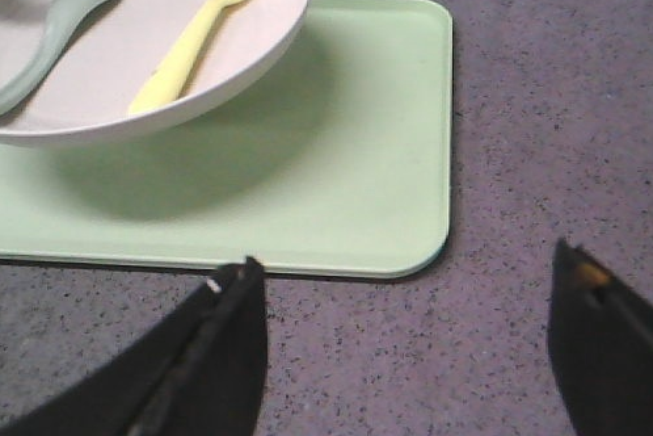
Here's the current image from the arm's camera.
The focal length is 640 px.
Swiping the fork @ (x=164, y=87) away from the gripper: right or left, from the camera's view?
Left
Compared with the left side of the image, does the right side show less or more of the fork @ (x=164, y=87)?
Less
